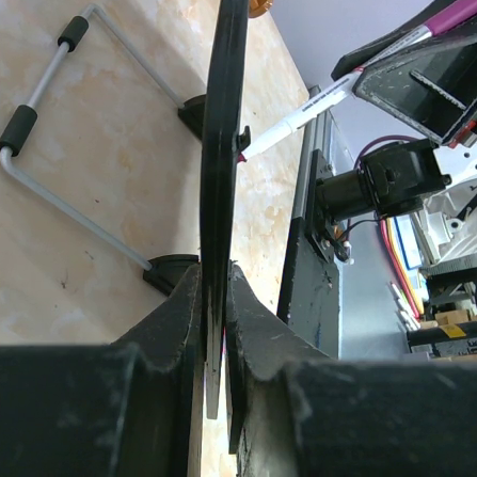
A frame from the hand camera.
Moving straight along its axis, the tool tip reaches the level of the pink-capped marker at (470, 4) after 158 millimetres.
To line the gripper up with the pink-capped marker at (470, 4), it needs to move 140 millimetres to the right.
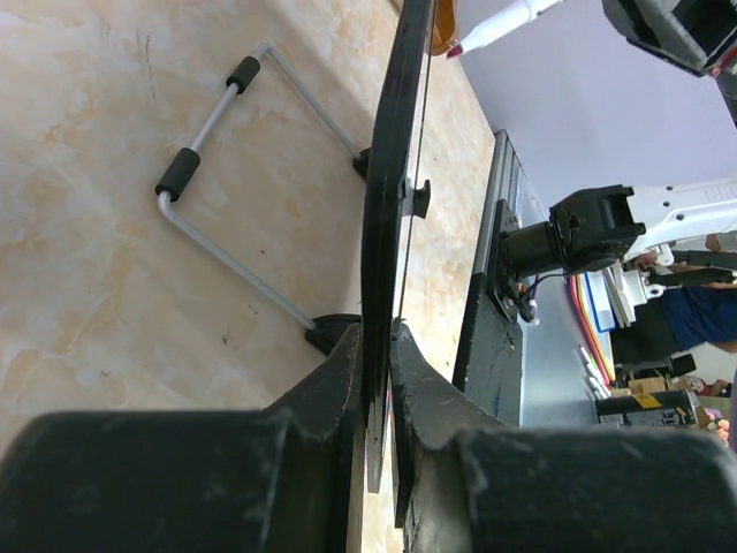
Moving straight along its axis, the tool tip reaches the level of the marker at (502, 17) after 110 millimetres.
To line the gripper up with the marker at (502, 17), it needs to move 49 millimetres to the right.
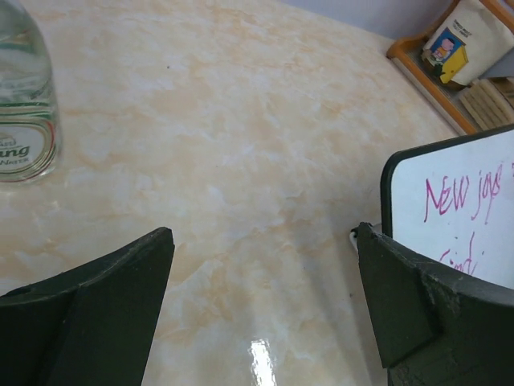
Moving straight along its axis, the tool tip reaches the level of the whiteboard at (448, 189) after 78 millimetres.
To line the gripper up with the whiteboard, it needs to move 144 millimetres to the right.
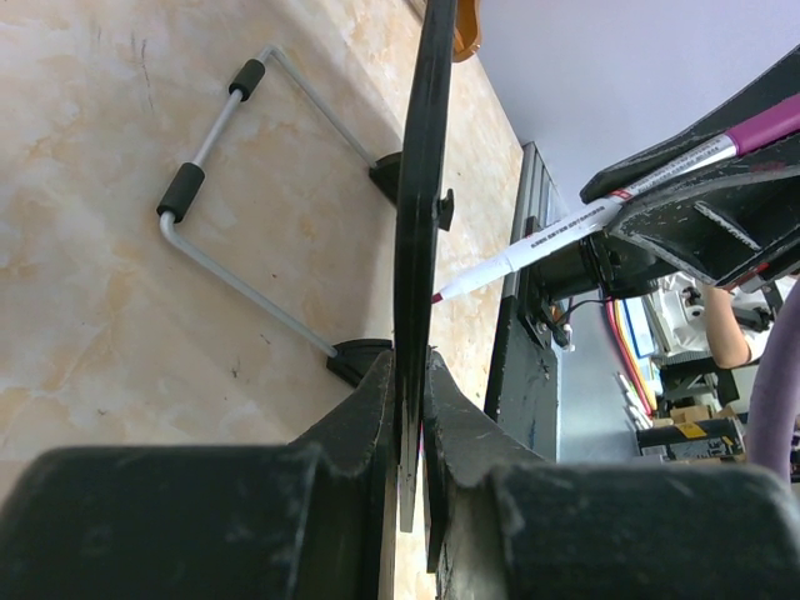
Moving straight along its axis, the tool tip reaches the level of the marker at (779, 121) after 88 millimetres.
To line the gripper up with the marker at (779, 121), it needs to move 138 millimetres to the right.
